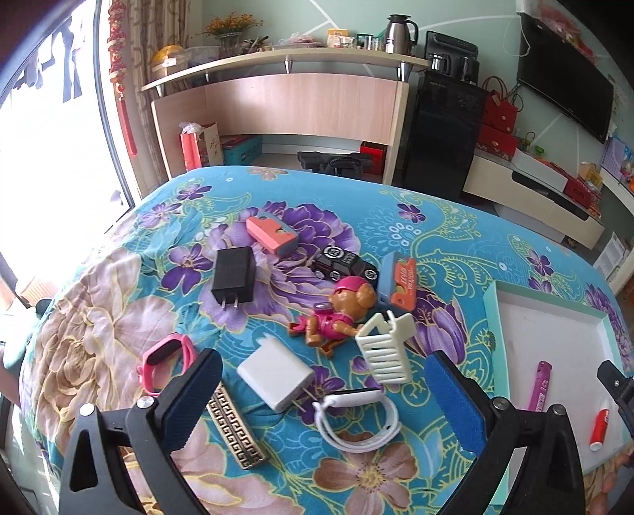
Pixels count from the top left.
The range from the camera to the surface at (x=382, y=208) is 33.6 centimetres.
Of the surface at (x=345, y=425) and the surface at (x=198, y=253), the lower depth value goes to the surface at (x=345, y=425).
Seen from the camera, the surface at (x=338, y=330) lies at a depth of 18.7 centimetres.
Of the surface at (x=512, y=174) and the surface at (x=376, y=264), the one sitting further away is the surface at (x=512, y=174).
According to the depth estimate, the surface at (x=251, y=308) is 22.7 centimetres from the camera.
